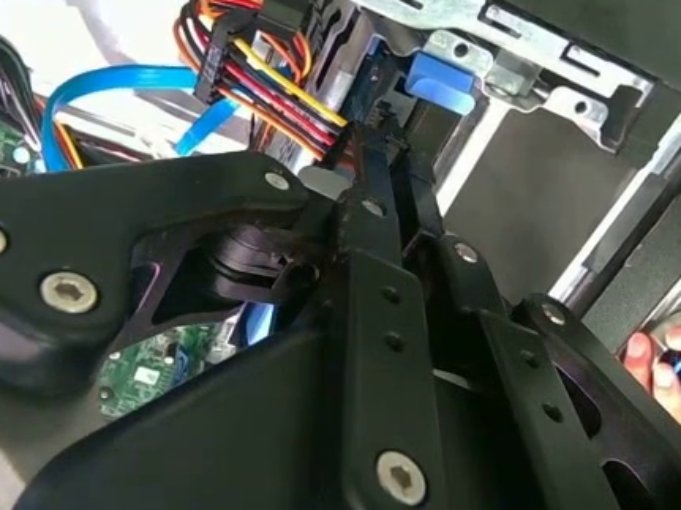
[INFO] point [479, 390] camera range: 9.3 cm.
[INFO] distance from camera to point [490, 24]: 13.4 cm.
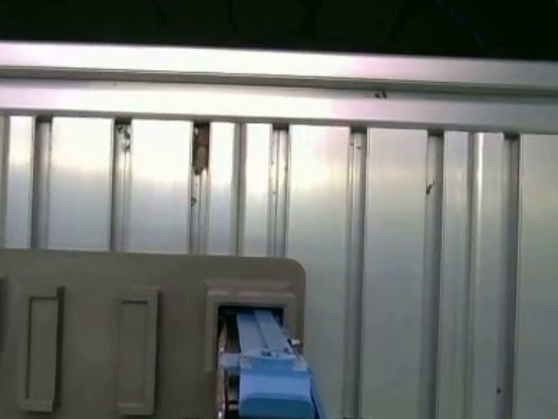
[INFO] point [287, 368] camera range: 14.5 cm.
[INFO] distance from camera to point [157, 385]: 26.9 cm.
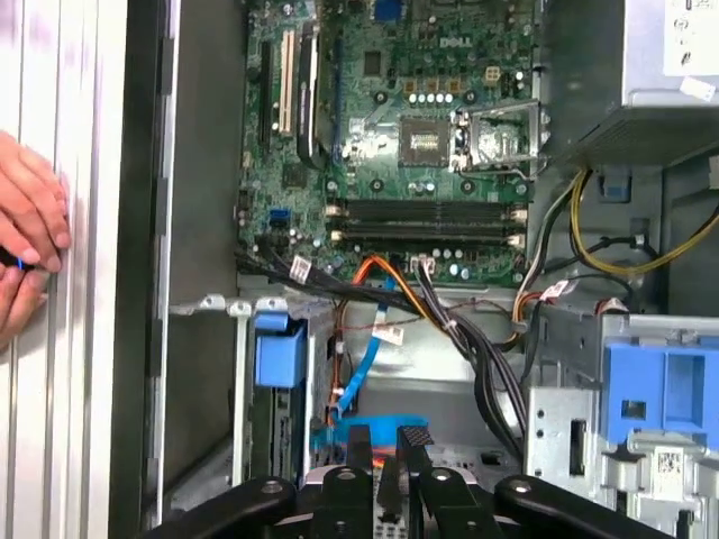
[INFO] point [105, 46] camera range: 43.0 cm.
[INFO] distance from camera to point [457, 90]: 36.4 cm.
